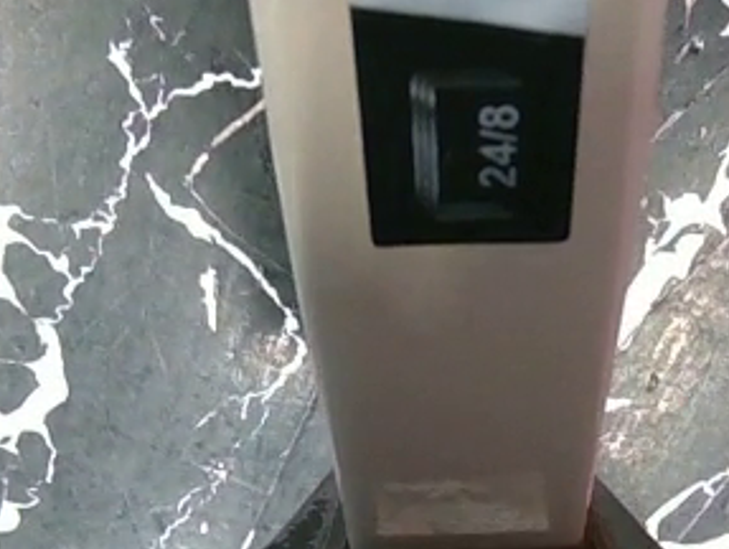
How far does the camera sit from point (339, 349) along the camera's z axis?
84mm

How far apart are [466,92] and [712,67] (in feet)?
0.312

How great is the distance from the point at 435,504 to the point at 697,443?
0.094m

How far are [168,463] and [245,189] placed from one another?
2.08 inches

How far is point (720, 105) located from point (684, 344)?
4.1 centimetres

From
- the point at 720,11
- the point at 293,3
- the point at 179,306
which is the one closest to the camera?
the point at 293,3

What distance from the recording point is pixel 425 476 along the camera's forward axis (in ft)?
0.313

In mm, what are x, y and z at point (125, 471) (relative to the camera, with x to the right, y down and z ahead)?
(-42, 35, 179)

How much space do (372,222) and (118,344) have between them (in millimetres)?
104

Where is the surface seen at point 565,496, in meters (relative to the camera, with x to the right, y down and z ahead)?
(0.020, 0.022, 0.097)

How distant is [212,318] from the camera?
0.546ft

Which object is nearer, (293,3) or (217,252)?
(293,3)

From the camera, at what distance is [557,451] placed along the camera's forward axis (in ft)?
0.303

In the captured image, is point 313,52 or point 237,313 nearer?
point 313,52

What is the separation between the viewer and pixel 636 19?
0.064m

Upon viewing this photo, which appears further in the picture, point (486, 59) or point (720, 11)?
point (720, 11)

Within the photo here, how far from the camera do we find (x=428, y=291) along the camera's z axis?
0.079 m

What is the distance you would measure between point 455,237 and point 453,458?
0.089 ft

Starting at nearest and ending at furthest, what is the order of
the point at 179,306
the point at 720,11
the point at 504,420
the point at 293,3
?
the point at 293,3 < the point at 504,420 < the point at 720,11 < the point at 179,306

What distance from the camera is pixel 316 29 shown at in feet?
0.213

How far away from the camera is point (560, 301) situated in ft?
0.260

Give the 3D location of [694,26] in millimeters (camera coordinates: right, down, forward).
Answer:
(49, -37, 146)

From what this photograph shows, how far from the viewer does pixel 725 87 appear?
15.0cm
